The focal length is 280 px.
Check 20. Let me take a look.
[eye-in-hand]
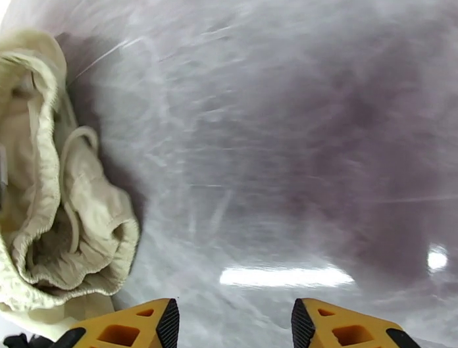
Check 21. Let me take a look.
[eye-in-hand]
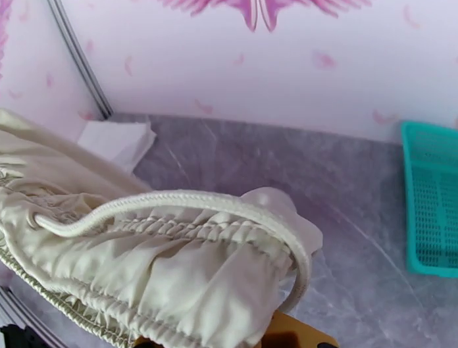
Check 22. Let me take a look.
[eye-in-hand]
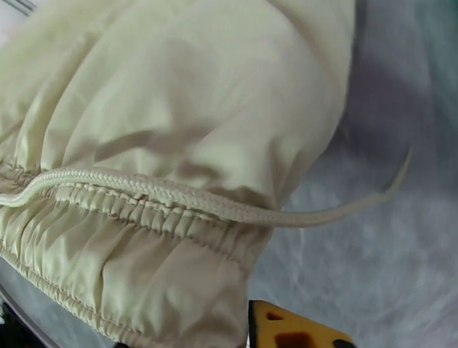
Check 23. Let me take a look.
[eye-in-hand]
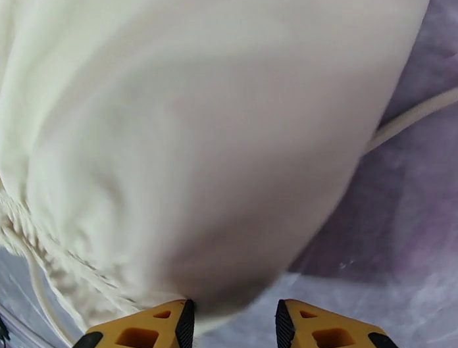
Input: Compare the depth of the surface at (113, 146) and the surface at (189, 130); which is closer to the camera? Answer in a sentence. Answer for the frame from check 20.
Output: Depth-wise, of the surface at (113, 146) and the surface at (189, 130), the nearer is the surface at (189, 130).
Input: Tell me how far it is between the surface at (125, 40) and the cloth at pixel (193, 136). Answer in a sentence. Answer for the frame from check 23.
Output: The surface at (125, 40) and the cloth at pixel (193, 136) sit about 0.050 metres from each other.
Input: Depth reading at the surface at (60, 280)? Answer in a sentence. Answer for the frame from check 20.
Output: The camera is separated from the surface at (60, 280) by 0.140 metres.
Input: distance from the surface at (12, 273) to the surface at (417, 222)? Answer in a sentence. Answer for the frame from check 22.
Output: Measured in 3D, the distance from the surface at (12, 273) to the surface at (417, 222) is 0.647 metres.
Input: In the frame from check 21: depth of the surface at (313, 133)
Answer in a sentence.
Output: The camera sees the surface at (313, 133) at a depth of 0.681 metres.
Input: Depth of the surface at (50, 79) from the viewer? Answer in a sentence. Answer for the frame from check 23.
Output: The depth of the surface at (50, 79) is 0.112 metres.
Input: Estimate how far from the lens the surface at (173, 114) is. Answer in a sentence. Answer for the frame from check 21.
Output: The surface at (173, 114) sits 0.835 metres from the camera.
